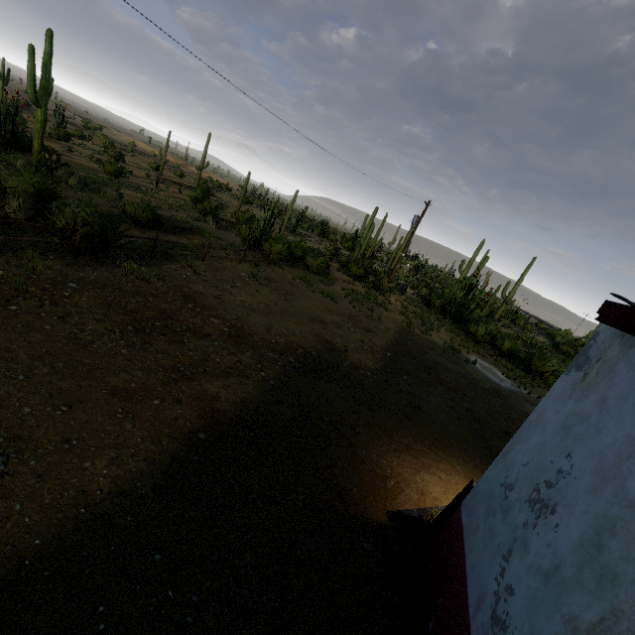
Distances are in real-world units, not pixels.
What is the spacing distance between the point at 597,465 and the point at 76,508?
520 cm

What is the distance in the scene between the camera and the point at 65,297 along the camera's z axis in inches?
293

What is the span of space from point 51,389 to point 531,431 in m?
6.73

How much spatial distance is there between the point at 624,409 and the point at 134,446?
5.58 m

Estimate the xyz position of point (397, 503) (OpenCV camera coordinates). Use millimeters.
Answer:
(1382, 3218, 5492)

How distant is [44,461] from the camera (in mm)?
3775

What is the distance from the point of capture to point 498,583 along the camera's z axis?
313 cm

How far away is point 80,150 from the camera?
140 ft

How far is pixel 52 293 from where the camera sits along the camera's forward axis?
7.39 metres

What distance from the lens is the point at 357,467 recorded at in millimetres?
5922

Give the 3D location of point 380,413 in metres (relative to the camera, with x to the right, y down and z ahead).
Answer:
(1.61, 2.44, 8.10)

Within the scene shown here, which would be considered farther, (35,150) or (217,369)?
(35,150)

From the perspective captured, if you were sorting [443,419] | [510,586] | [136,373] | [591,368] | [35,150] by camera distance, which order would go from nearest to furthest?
[510,586] → [591,368] → [136,373] → [443,419] → [35,150]

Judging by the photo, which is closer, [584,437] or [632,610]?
[632,610]

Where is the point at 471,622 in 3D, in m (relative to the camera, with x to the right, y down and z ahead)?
(1.56, 3.08, 3.20)

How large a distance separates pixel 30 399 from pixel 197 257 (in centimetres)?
1106

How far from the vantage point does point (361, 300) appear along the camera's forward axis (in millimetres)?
20375

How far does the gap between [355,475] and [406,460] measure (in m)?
1.53

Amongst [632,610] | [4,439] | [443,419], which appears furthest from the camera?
[443,419]

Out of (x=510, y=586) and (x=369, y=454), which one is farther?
(x=369, y=454)

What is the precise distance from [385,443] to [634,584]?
512 centimetres

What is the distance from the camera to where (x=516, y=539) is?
10.6 ft

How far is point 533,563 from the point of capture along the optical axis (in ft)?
9.36
